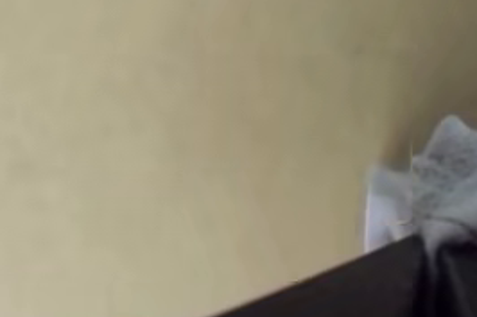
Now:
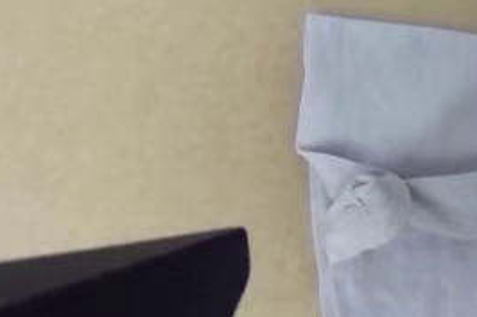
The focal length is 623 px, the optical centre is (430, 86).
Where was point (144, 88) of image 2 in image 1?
out of view
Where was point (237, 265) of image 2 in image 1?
on the gripper
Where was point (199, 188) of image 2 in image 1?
out of view
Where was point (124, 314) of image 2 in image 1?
on the gripper
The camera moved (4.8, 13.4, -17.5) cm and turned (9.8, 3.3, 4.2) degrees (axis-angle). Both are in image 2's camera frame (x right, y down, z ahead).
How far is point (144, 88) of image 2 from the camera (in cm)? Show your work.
Match in image 1: out of view, so can't triangulate
Depth by eye ≈ 27.7 cm
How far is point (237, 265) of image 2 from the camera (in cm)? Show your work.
Match in image 1: it moves with the camera, so can't triangulate
Depth by eye ≈ 10.1 cm
